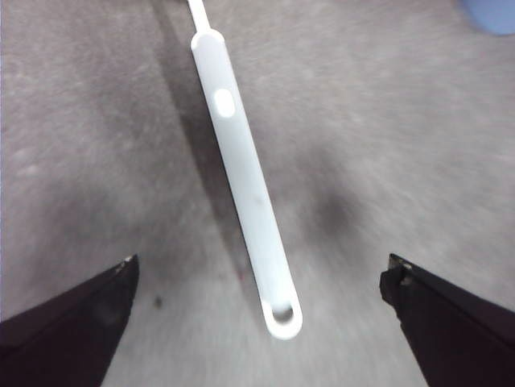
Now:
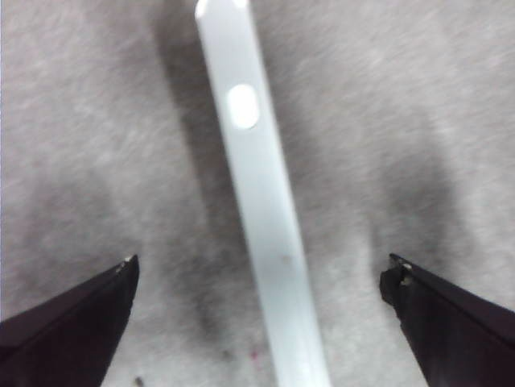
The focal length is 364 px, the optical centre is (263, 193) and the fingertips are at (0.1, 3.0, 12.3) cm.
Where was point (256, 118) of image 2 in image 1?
[233, 111]
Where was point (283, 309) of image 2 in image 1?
[260, 240]
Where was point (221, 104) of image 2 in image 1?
[210, 102]
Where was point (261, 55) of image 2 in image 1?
[233, 74]
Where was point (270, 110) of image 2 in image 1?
[242, 107]
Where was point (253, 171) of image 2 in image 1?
[232, 147]
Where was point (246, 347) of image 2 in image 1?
[235, 272]
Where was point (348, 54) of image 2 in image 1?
[291, 72]
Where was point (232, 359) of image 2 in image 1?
[226, 280]
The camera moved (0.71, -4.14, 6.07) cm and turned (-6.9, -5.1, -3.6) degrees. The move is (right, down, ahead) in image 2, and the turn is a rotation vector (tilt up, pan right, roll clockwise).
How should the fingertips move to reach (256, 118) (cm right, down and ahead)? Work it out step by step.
Match in image 1: (233, 111)
Lens distortion: small
With the camera's turn undone = (233, 111) rotated by (6.9, 5.1, 3.6) degrees = (272, 63)
Disparity in y = 63 - 118 = -55 px
Pixels from centre = 63 - 193 = -130 px
Depth = (focal length * move down - pixels from centre * move ahead) / disparity = (364 * (-4.14) - (-130) * 6.07) / (-55) = (-1506.96 - (-789.1)) / (-55) = -717.86 / (-55) = 13.1 cm
Right of the camera = (x - centre x) * depth / focal length = (256 - 263) * 13.1 / 364 = -0.3 cm
Down from the camera = (y - centre y) * depth / focal length = (118 - 193) * 13.1 / 364 = -2.7 cm
Offset = (right, down, depth) - fingertips = (-0.3, -2.7, 13.1) - (0.1, 3.0, 12.3) = (-0.4, -5.7, 0.8) cm
Would the fingertips close on that exact spot? no
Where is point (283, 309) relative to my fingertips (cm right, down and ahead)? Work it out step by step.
Match in image 1: (260, 240)
Lens distortion: small
With the camera's turn undone = (260, 240) rotated by (6.9, 5.1, 3.6) degrees = (291, 197)
Disparity in y = 197 - 309 = -112 px
Pixels from centre = 197 - 193 = 4 px
Depth = (focal length * move down - pixels from centre * move ahead) / disparity = (364 * (-4.14) - 4 * 6.07) / (-112) = (-1506.96 - 24.28) / (-112) = -1531.24 / (-112) = 13.7 cm
Right of the camera = (x - centre x) * depth / focal length = (283 - 263) * 13.7 / 364 = 0.8 cm
Down from the camera = (y - centre y) * depth / focal length = (309 - 193) * 13.7 / 364 = 4.4 cm
Offset = (right, down, depth) - fingertips = (0.8, 4.4, 13.7) - (0.1, 3.0, 12.3) = (0.7, 1.4, 1.4) cm
Would the fingertips close on that exact spot? maybe
